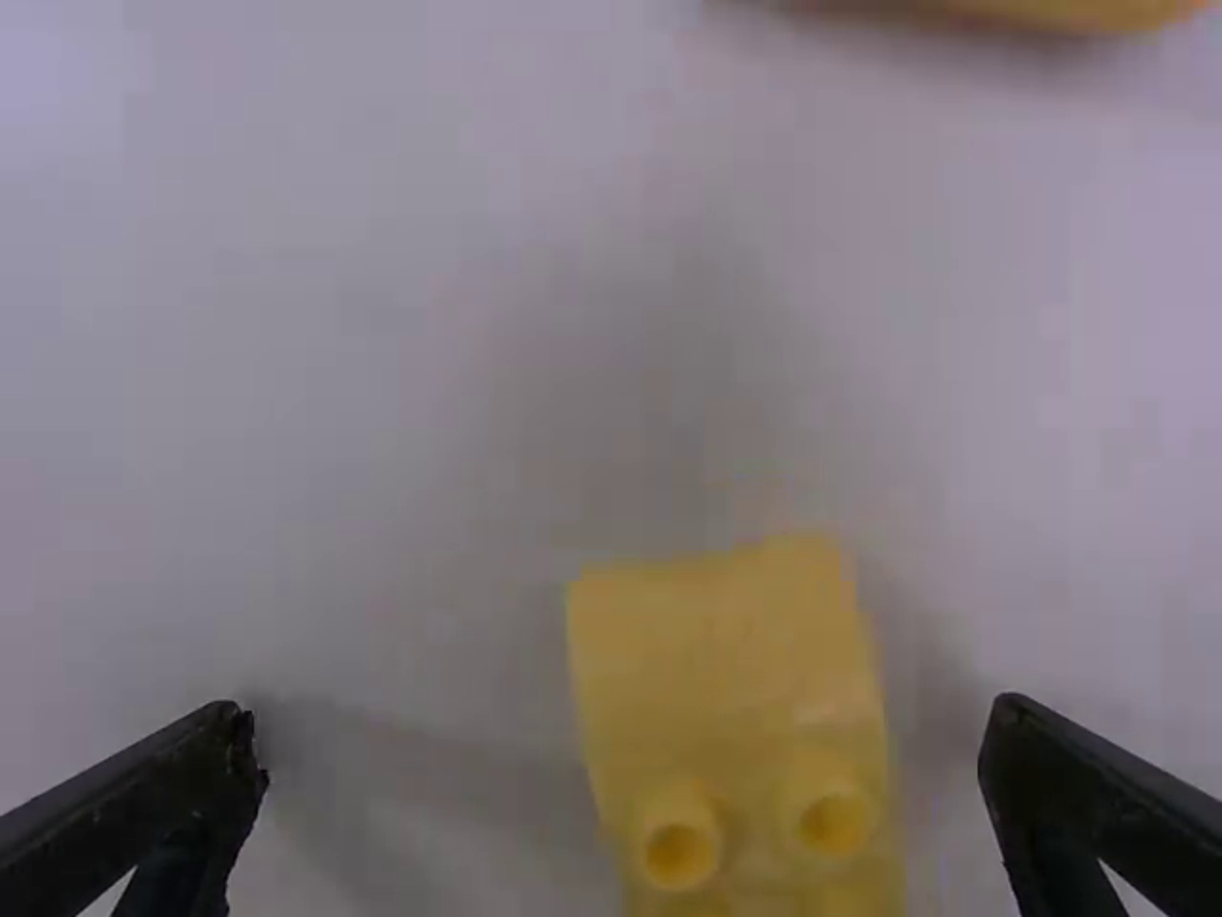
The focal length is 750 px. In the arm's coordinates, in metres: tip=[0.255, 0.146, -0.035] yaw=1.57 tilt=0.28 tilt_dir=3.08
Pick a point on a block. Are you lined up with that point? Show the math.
Block: at (737, 707)
Spot straight below the gripper: (618, 742)
Offset right in the image ≈ 0.012 m
Offset up in the image ≈ 0.014 m
Image right, in the arm's axes = (cos(yaw), sin(yaw)) = (cos(1.57), sin(1.57)) = (0.001, 1.000)
Image up, in the arm's axes = (-sin(yaw), cos(yaw)) = (-1.000, 0.001)
Move = offset right · image right + offset up · image up = 0.012 · (0.001, 1.000) + 0.014 · (-1.000, 0.001) = (-0.014, 0.012) m
Goal = tip + move = (0.255, 0.146) + (-0.014, 0.012) = (0.241, 0.158) m
Distance to move = √((-0.014)² + 0.012²) = 0.018 m
Lined up (within 0.02 m)? 0.018 < 0.02, so yes
